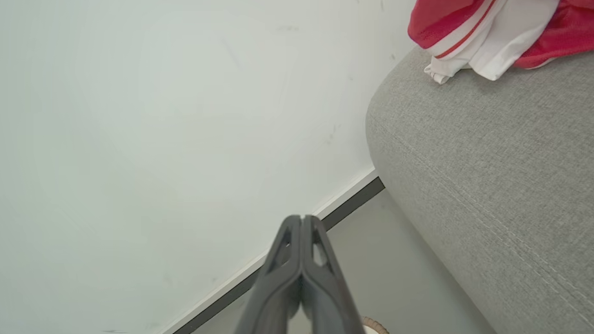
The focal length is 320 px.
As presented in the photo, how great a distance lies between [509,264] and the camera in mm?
194

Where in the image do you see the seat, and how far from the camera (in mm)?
[570, 193], 172 mm

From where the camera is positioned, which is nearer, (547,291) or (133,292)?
(547,291)

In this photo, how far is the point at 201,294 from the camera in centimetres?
86.4

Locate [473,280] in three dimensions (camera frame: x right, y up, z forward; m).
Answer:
(0.140, -0.090, 0.237)

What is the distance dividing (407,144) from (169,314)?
2.840ft

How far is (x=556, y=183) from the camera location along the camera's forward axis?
0.591 feet

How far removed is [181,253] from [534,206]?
0.776 metres

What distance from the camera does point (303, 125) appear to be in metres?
0.695

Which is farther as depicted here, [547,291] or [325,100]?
[325,100]

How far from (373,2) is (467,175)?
1.575ft

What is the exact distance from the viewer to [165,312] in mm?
874

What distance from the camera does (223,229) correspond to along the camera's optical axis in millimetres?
782

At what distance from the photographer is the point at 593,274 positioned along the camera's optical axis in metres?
0.147

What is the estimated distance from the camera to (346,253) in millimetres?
731

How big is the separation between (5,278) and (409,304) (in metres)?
0.955

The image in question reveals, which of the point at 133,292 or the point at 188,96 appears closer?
the point at 188,96

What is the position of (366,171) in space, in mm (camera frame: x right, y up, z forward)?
(168, -12, 768)
